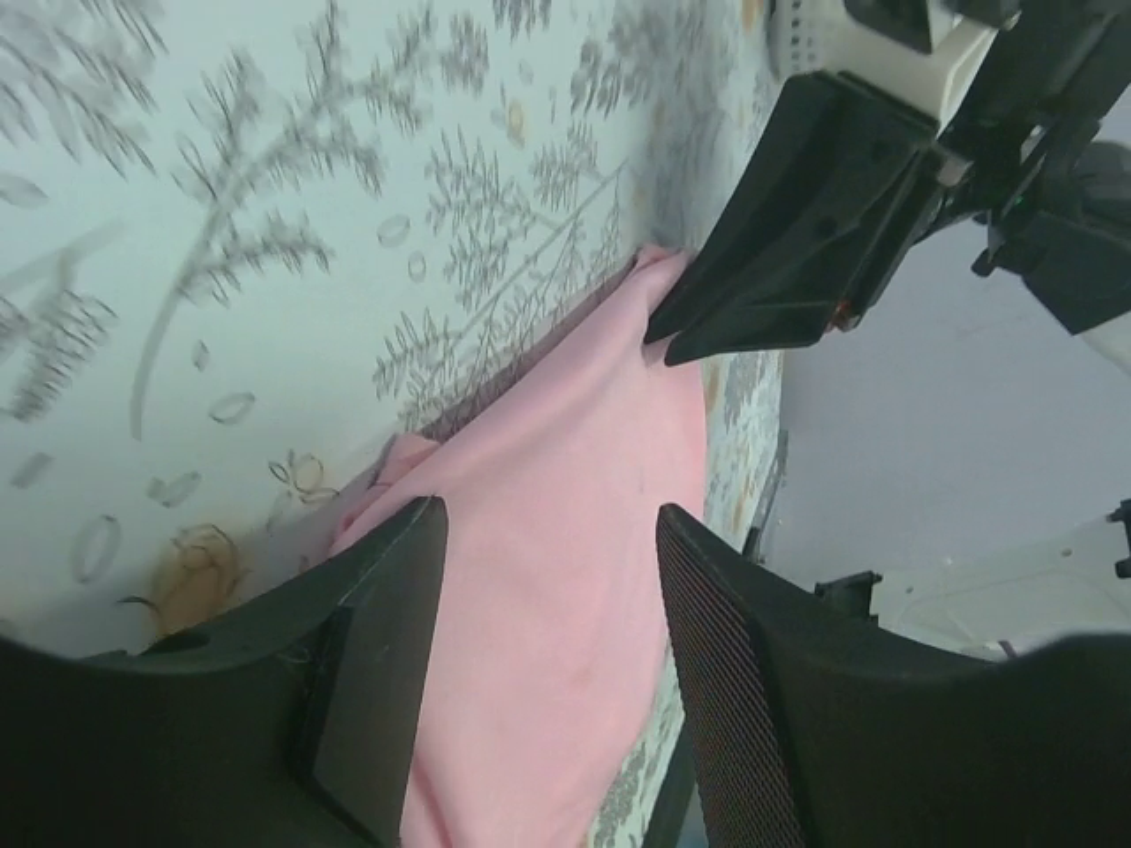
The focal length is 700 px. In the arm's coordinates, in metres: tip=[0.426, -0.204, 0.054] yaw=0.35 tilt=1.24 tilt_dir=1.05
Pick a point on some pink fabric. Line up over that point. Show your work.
Pink fabric: at (555, 481)
Going straight down, the gripper lands at: (415, 493)
Gap right in the image ≈ 0.074 m
Gap up in the image ≈ -0.018 m
Image right, in the arm's axes = (cos(yaw), sin(yaw)) = (cos(0.35), sin(0.35)) = (0.939, 0.343)
Image up, in the arm's axes = (-sin(yaw), cos(yaw)) = (-0.343, 0.939)
Move = gap right · image right + gap up · image up = 0.074 · (0.939, 0.343) + (-0.018) · (-0.343, 0.939) = (0.076, 0.008) m
Target = tip + move = (0.426, -0.204) + (0.076, 0.008) = (0.502, -0.196) m
Distance to move = √(0.076² + 0.008²) = 0.076 m
Lined up before moving (within 0.02 m)? 0.076 ≥ 0.02, so no
